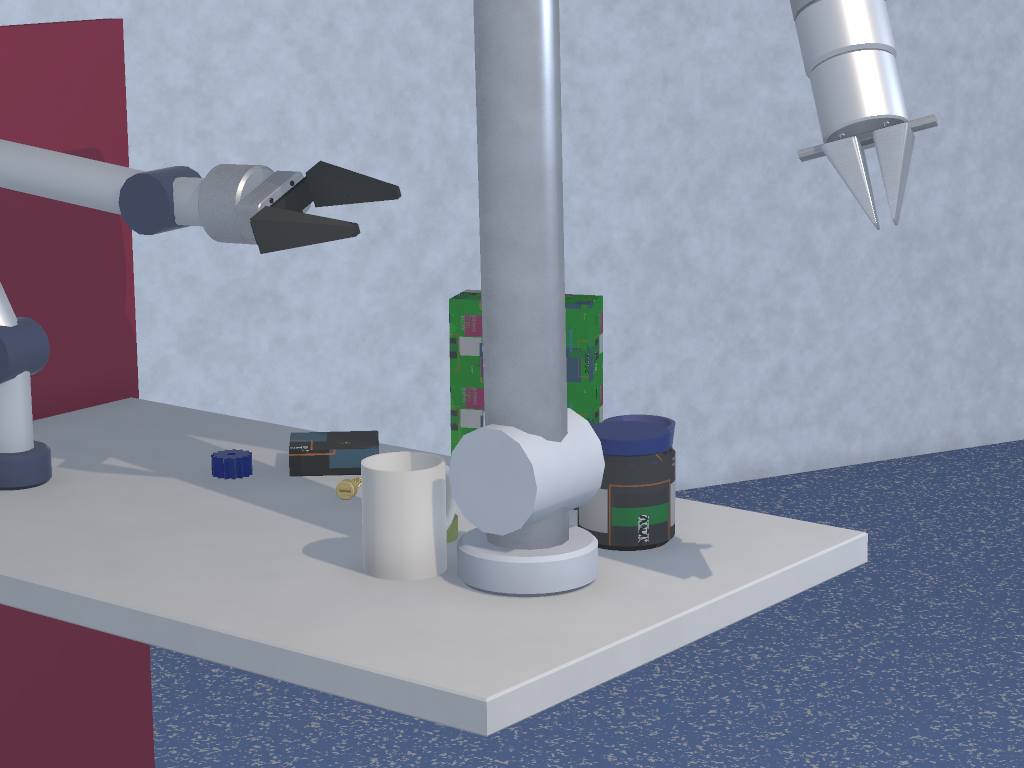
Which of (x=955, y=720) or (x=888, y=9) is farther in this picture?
(x=888, y=9)

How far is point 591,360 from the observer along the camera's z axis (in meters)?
2.213

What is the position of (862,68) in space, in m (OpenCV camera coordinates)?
(0.262, -0.236, 1.761)

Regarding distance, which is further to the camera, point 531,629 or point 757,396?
point 757,396

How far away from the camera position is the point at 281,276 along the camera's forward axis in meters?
5.141

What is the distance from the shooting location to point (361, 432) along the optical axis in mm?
2437

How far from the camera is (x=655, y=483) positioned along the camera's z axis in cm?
208.9

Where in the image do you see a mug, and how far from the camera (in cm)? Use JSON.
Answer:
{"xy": [405, 515], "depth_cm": 200.6}

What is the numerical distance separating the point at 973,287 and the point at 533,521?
4262mm

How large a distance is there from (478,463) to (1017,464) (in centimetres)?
420.0

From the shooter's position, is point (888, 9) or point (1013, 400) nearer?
point (888, 9)

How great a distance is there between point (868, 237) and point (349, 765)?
2.433 meters

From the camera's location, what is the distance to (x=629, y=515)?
2.088 m

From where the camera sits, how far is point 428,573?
6.641 ft

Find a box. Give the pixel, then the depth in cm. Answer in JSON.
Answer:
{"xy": [330, 452], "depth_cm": 236.9}

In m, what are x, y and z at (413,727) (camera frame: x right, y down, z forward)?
(-0.174, 0.606, 4.154)

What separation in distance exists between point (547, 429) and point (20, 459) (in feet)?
2.054

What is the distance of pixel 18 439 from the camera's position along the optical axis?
233.3cm

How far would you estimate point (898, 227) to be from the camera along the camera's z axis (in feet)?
19.359
